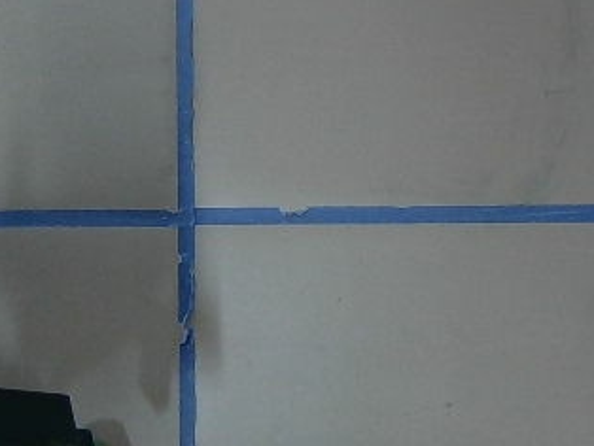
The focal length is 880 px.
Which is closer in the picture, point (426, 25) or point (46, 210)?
point (426, 25)

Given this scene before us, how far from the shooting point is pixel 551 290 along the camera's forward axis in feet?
1.58

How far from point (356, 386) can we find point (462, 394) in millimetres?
60

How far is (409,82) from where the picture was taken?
49.5 cm

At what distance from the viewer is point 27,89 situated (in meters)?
0.54

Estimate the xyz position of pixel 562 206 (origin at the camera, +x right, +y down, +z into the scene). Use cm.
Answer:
(14.9, -0.9, 47.9)

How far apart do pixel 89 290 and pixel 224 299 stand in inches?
3.13

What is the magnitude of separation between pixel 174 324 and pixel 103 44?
0.17 metres

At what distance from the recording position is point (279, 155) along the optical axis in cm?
51.0

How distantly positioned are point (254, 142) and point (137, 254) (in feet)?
0.31

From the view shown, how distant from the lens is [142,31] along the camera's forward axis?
525mm

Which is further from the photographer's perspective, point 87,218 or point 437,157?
point 87,218

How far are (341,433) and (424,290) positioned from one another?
0.312 feet

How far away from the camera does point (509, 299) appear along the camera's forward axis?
0.49 metres

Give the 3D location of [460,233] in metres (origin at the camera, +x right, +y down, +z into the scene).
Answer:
(0.092, 0.006, 0.490)

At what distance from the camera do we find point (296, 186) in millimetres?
508

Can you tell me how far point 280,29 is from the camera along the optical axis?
1.670 ft

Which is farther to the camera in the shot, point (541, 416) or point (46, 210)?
point (46, 210)

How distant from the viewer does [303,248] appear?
0.51 metres

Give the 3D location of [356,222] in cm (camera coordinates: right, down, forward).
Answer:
(3.4, -0.1, 50.2)

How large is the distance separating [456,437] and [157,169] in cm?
23.1
